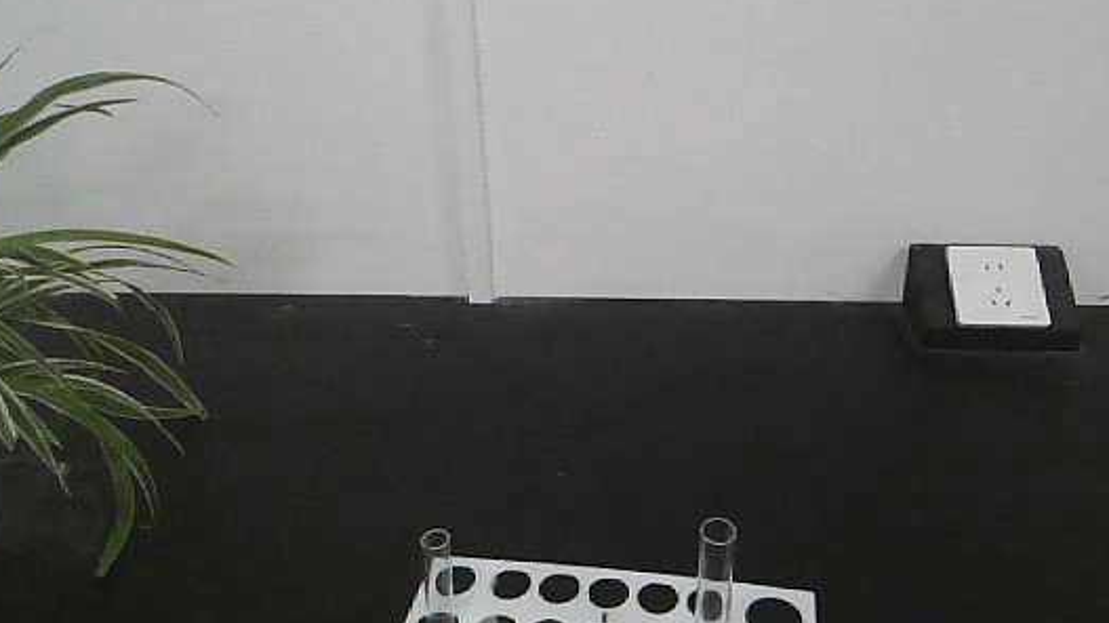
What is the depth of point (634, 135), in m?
1.005
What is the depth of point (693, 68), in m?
0.968
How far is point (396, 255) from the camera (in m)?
1.060
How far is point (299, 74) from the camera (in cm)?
98.6
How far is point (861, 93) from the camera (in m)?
0.971
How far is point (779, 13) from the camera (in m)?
0.944
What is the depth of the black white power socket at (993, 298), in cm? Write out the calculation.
Edges: (993, 245), (993, 352)
Real size ≈ 10.8 cm
Size in the image = 352 − 245 = 107 px
Focal length ≈ 1040 px
Depth = focal length × real size / size in the image = 1040 × 10.8 / 107 = 105.0 cm
